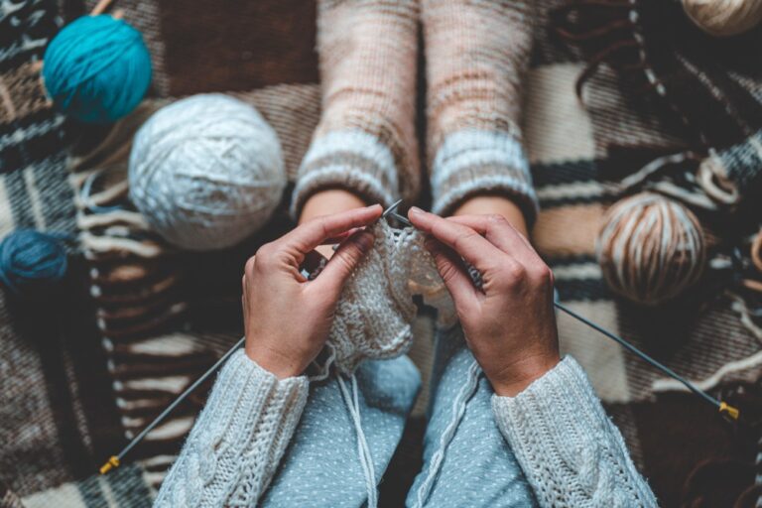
Question: Check whether the width of the blue yarn ball at pixel <97, 68> is under 4.5 cm.
Answer: no

Question: Ignore everything else; how wide is the ball of yarn at pixel <206, 171>?
Answer: 13.2 cm

Question: Could you tell me the width of the brown yarn ball at pixel <651, 248>?
Answer: 9.4 cm

